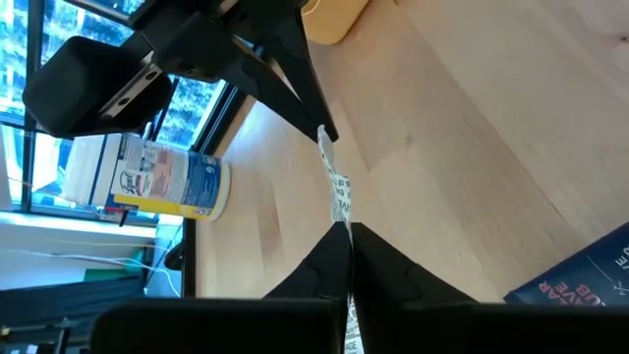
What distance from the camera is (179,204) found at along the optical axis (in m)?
0.48

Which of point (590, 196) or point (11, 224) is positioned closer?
point (590, 196)

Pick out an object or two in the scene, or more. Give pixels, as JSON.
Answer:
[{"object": "strip", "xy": [343, 211]}]

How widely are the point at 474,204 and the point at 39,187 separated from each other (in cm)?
473.9

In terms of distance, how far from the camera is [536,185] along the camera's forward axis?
0.16 meters

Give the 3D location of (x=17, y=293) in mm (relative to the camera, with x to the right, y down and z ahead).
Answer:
(-2725, 1030, 2866)

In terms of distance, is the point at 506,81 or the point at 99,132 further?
the point at 506,81

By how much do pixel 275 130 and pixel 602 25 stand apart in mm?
332

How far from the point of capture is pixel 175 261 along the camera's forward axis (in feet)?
2.00

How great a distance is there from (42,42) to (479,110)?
370.6 centimetres

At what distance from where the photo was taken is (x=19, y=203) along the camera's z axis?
3585 millimetres

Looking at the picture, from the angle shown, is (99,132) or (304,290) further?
(99,132)

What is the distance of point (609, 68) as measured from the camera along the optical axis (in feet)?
0.48

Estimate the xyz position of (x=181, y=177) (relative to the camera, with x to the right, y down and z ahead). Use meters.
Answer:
(-0.201, -0.004, 0.469)

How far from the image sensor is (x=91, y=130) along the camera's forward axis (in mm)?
154

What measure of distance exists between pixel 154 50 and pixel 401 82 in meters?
0.18

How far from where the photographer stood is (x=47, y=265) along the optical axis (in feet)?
12.90

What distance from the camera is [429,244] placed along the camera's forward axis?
0.670 ft
